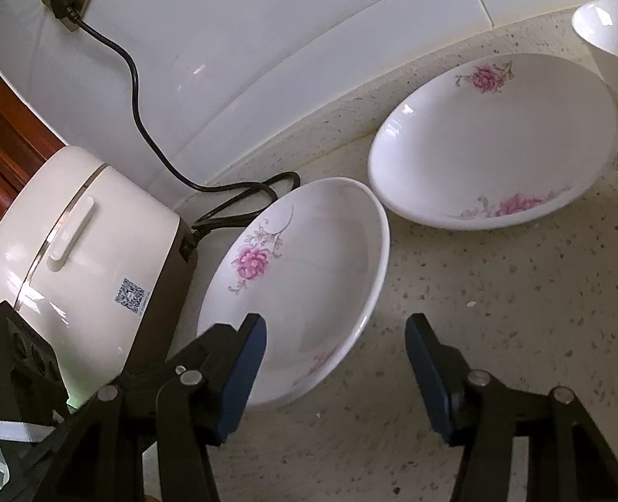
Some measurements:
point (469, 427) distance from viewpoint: 2 in
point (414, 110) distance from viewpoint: 8 in
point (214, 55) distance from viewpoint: 10 in
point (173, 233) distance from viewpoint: 13 in
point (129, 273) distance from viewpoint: 10 in
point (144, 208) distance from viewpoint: 12 in
